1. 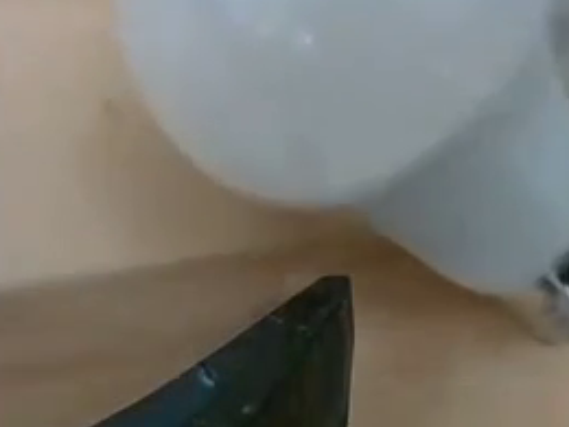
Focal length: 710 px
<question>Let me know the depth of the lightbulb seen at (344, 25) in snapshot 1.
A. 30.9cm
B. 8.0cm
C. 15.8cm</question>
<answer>B.</answer>
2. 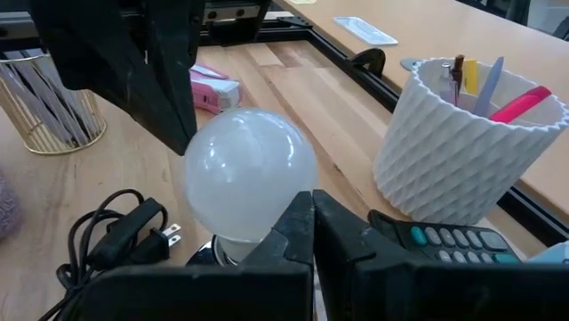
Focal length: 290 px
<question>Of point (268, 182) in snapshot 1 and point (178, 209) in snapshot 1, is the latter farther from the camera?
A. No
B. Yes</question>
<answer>B.</answer>
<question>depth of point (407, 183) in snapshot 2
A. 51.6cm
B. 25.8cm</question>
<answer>B.</answer>
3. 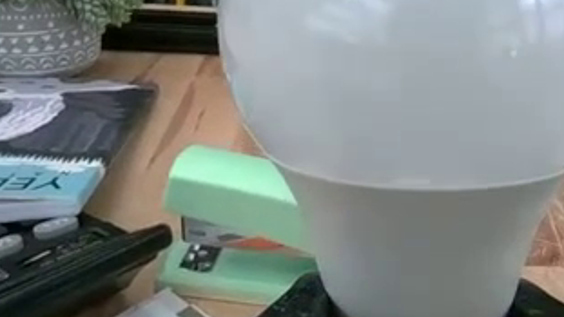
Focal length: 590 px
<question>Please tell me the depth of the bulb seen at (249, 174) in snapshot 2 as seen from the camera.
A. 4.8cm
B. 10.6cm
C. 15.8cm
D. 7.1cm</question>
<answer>B.</answer>
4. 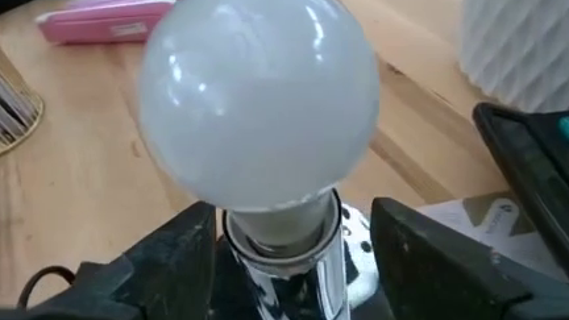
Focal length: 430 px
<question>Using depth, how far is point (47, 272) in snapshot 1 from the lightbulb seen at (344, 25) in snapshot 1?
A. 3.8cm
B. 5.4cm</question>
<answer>B.</answer>
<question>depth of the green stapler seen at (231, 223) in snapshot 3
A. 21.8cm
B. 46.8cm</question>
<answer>A.</answer>
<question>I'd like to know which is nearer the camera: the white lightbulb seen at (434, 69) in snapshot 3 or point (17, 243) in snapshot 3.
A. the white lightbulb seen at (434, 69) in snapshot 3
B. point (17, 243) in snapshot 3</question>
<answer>A.</answer>
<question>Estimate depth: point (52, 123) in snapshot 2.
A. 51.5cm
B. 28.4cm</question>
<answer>B.</answer>
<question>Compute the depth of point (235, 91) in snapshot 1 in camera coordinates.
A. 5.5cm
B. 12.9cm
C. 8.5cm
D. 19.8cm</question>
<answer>C.</answer>
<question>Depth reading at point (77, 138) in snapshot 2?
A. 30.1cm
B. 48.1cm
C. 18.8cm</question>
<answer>A.</answer>
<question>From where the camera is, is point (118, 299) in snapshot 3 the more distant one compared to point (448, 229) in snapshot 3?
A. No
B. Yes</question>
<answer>B.</answer>
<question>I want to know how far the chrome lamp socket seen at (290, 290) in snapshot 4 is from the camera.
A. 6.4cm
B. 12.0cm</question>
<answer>B.</answer>
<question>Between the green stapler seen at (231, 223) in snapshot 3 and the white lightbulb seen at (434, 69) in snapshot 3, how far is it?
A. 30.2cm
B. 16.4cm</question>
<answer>B.</answer>
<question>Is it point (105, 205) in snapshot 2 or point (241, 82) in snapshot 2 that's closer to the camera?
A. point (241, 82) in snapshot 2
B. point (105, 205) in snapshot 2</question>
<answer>B.</answer>
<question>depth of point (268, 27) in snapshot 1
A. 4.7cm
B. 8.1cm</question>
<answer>B.</answer>
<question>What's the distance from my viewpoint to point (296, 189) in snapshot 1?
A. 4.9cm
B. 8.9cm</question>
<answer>B.</answer>
